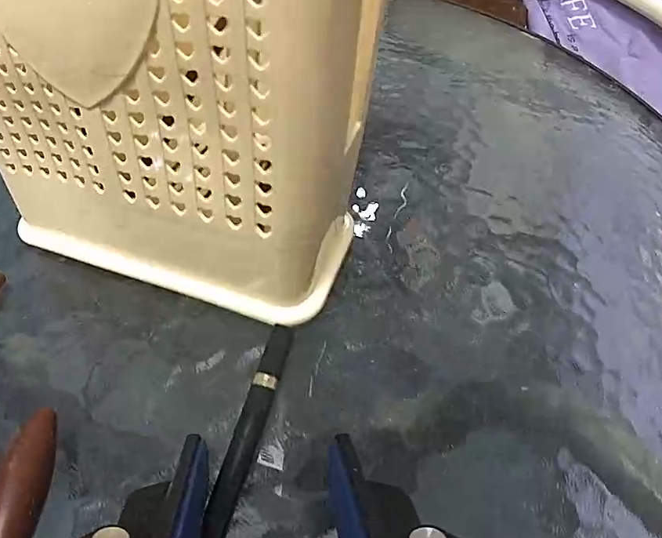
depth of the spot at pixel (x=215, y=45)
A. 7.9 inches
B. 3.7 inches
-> B
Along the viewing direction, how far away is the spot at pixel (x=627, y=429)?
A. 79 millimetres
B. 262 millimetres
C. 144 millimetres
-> C
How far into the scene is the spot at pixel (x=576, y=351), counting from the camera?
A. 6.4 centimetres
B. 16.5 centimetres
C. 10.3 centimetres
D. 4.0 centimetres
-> B
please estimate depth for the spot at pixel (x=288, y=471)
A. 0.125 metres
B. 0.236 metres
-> A
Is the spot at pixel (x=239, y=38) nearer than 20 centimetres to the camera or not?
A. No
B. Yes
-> B
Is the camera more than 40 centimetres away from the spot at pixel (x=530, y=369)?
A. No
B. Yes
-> A
